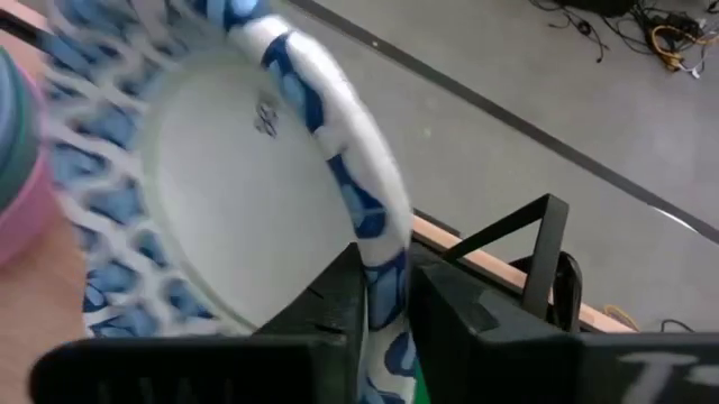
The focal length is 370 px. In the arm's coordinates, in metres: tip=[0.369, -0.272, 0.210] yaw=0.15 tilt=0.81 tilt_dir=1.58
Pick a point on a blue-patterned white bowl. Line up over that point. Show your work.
Blue-patterned white bowl: pixel (226, 168)
Where the gripper would land: (393, 262)
Offset right in the picture ≈ -0.059 m
Offset up in the picture ≈ 0.041 m
Picture right, in the arm's axes = (cos(yaw), sin(yaw)) = (cos(0.15), sin(0.15)) = (0.989, 0.149)
Picture up, in the arm's axes = (-sin(yaw), cos(yaw)) = (-0.149, 0.989)
Move = offset right * picture right + offset up * picture up = -0.059 * (0.989, 0.149) + 0.041 * (-0.149, 0.989) = (-0.064, 0.032) m
Goal = tip + move = (0.369, -0.272) + (-0.064, 0.032) = (0.305, -0.240) m
Distance to move = sqrt((-0.064)^2 + 0.032^2) = 0.072 m
Lined up before the move (within 0.02 m)? 0.072 >= 0.02, so no
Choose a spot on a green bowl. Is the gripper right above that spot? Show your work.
Green bowl: pixel (16, 168)
Where the gripper would land: (393, 262)
Offset right in the picture ≈ -0.163 m
Offset up in the picture ≈ 0.054 m
Picture right, in the arm's axes = (cos(yaw), sin(yaw)) = (cos(0.15), sin(0.15)) = (0.989, 0.149)
Picture up, in the arm's axes = (-sin(yaw), cos(yaw)) = (-0.149, 0.989)
Move = offset right * picture right + offset up * picture up = -0.163 * (0.989, 0.149) + 0.054 * (-0.149, 0.989) = (-0.169, 0.029) m
Goal = tip + move = (0.369, -0.272) + (-0.169, 0.029) = (0.200, -0.243) m
Distance to move = sqrt((-0.169)^2 + 0.029^2) = 0.171 m
Lined up (within 0.02 m)? 0.171 >= 0.02, so no
